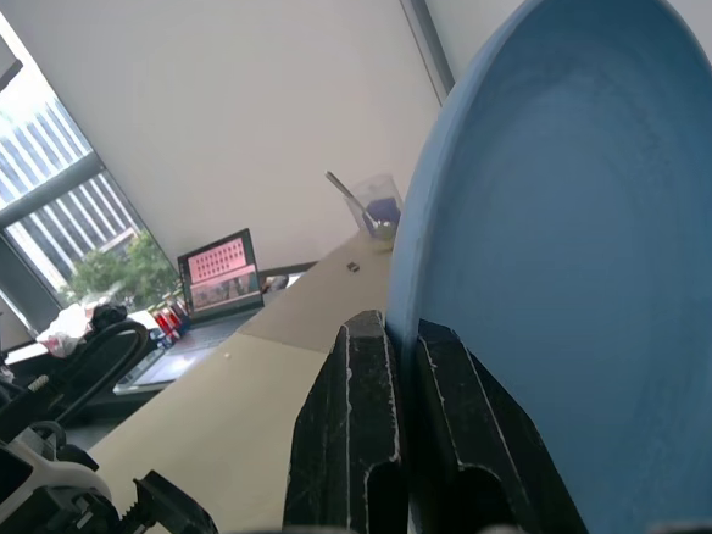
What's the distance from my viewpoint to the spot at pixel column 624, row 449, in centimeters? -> Roughly 16.0 centimeters.
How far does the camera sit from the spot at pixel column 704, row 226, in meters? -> It's about 0.188 meters away.
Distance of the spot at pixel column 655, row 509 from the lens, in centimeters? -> It's roughly 15.8 centimeters from the lens.
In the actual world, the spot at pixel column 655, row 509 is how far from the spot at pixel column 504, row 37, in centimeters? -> ~15.7 centimeters
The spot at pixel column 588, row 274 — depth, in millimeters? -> The spot at pixel column 588, row 274 sits about 149 millimeters away.
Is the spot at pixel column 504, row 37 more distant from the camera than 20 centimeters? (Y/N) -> N.
